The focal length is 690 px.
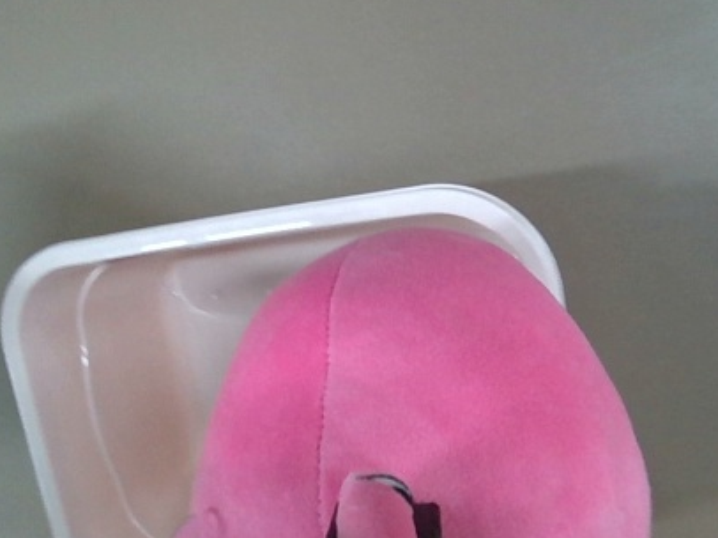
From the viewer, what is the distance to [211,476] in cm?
19.0

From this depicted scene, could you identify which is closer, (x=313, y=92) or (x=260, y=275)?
(x=313, y=92)

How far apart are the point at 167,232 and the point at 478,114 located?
0.215 metres

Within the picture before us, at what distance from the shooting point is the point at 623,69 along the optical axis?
420 millimetres

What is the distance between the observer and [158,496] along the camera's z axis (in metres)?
0.511

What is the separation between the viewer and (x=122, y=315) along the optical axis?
1.651 feet

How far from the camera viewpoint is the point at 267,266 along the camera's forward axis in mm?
519

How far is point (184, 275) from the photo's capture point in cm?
53.8

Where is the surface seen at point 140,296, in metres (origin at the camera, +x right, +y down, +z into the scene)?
(-0.158, 0.020, 0.518)

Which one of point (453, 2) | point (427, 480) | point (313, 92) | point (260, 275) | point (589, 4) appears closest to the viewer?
point (427, 480)

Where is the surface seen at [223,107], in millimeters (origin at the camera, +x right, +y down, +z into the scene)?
(-97, -117, 513)

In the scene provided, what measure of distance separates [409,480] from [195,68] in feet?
1.395

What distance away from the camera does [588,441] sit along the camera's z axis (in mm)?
176

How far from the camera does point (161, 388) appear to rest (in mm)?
534

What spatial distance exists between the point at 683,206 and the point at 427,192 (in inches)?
7.87

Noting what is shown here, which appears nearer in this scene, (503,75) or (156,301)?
(503,75)

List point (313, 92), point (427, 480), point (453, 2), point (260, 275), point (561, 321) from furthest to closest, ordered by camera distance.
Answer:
point (260, 275) → point (313, 92) → point (453, 2) → point (561, 321) → point (427, 480)

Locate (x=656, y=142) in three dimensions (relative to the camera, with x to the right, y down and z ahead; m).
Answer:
(0.190, -0.081, 0.421)

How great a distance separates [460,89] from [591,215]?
0.121 meters

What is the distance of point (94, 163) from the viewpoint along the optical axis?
55.7 centimetres

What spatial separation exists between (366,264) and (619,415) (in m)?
0.085

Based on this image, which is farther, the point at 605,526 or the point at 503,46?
the point at 503,46

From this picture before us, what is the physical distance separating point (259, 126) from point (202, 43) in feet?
0.236
